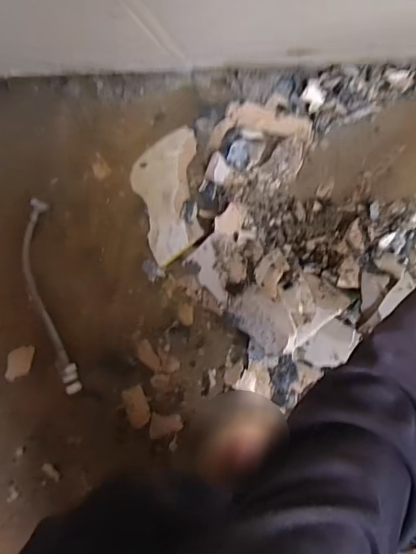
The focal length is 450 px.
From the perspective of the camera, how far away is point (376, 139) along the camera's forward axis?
18.31 inches

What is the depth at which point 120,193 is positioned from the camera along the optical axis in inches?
21.64

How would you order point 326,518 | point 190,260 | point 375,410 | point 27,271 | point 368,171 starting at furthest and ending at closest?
point 27,271, point 190,260, point 368,171, point 375,410, point 326,518

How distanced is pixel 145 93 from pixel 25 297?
29.2 centimetres

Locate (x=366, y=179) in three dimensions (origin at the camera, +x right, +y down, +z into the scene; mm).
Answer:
(172, -106, 469)

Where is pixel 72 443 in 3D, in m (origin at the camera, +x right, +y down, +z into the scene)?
(-0.166, 0.207, 0.580)

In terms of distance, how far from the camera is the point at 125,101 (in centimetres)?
52.7

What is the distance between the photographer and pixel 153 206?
1.757 feet

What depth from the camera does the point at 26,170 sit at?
0.568 m

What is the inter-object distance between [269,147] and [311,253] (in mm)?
130

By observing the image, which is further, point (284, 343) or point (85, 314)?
point (85, 314)

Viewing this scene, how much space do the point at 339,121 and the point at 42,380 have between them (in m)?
0.467

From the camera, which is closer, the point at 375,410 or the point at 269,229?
the point at 375,410

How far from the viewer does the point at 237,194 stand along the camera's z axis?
48.6 centimetres

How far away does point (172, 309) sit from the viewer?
539mm

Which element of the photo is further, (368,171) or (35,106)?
(35,106)

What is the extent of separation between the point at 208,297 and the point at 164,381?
12.0 centimetres

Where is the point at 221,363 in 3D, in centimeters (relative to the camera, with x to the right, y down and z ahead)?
(1.8, 10.1, 53.2)

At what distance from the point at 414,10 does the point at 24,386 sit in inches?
22.62

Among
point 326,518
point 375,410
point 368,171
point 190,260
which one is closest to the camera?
point 326,518

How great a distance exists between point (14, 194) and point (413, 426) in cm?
51.5

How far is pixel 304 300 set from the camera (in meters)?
0.475

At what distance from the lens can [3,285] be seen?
590 millimetres
